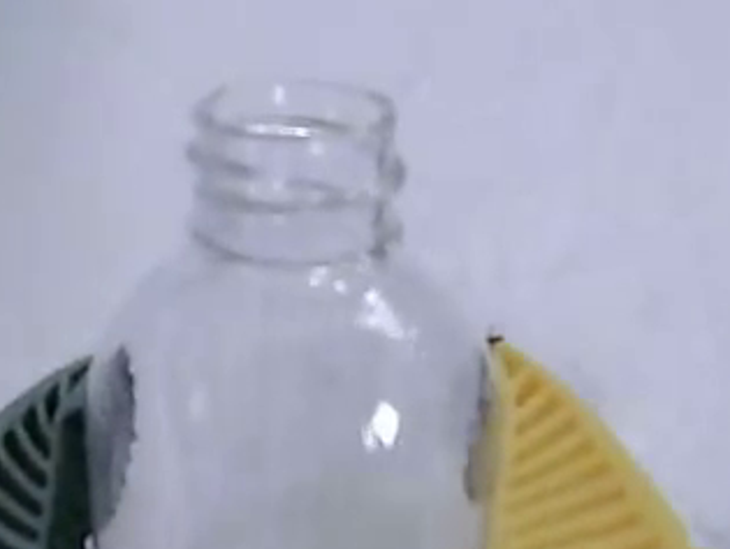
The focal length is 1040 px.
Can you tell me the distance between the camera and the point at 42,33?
292 mm

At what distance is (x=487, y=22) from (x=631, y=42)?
1.62 inches

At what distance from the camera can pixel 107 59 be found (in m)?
0.293

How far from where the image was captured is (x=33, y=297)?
0.921 ft

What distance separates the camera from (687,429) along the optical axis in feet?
0.958

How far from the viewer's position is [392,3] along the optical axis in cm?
30.3

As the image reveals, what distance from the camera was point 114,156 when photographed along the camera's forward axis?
28.9cm

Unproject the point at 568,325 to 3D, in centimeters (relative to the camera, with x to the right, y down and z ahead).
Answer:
(5.5, 1.4, 29.3)

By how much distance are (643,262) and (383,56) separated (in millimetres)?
92

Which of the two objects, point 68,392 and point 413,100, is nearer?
point 68,392

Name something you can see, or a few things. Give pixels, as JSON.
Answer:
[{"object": "clear bottle", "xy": [293, 237]}]

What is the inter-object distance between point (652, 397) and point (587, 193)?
57 millimetres

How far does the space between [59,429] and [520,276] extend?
187 millimetres

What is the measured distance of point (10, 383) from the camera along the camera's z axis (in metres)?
0.277

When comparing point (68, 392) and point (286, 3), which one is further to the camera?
point (286, 3)

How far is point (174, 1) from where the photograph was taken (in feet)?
0.975

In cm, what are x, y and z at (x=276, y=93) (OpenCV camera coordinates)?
(-2.5, -5.2, 29.5)
